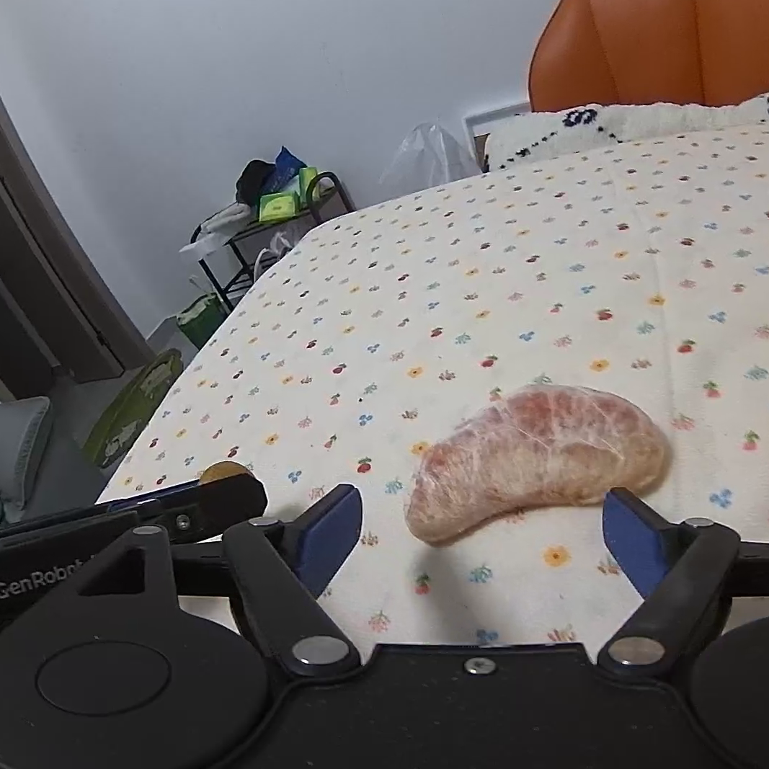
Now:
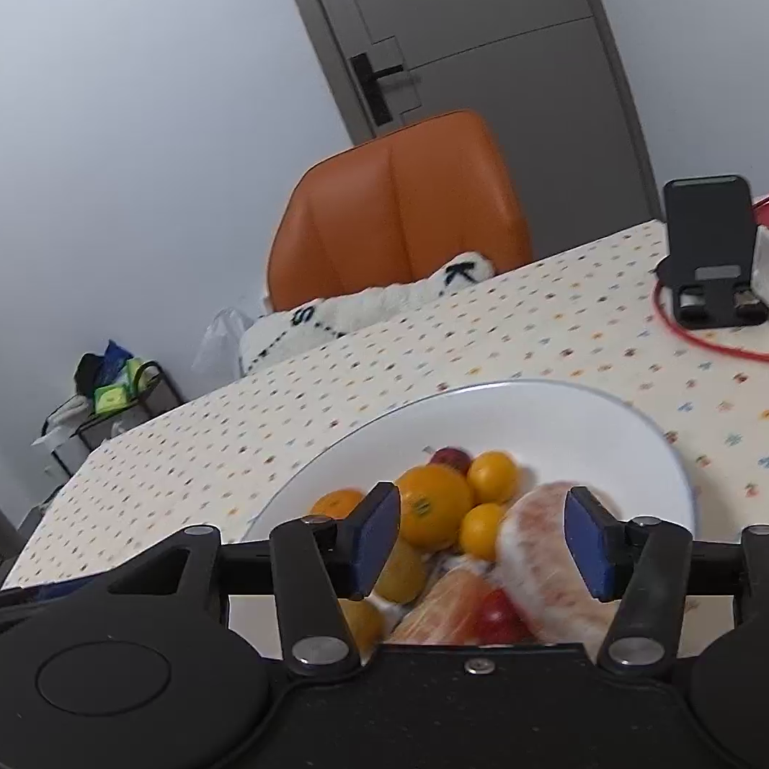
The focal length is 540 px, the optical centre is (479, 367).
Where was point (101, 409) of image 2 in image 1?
[265, 216]
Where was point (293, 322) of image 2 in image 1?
[566, 123]
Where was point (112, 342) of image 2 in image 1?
[285, 149]
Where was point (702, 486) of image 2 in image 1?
out of view
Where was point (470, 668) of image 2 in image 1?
on the gripper
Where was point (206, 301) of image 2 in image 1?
[399, 115]
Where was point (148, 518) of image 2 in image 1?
[464, 301]
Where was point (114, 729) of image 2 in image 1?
on the gripper
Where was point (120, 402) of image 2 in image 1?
[288, 211]
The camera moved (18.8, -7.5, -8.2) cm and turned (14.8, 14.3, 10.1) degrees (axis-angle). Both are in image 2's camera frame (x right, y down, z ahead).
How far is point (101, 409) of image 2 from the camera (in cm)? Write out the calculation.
Match in image 1: (265, 216)
Lens distortion: too large to triangulate
Depth ≈ 158.8 cm
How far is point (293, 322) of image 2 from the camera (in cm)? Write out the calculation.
Match in image 1: (566, 123)
Lens distortion: too large to triangulate
Depth ≈ 81.1 cm
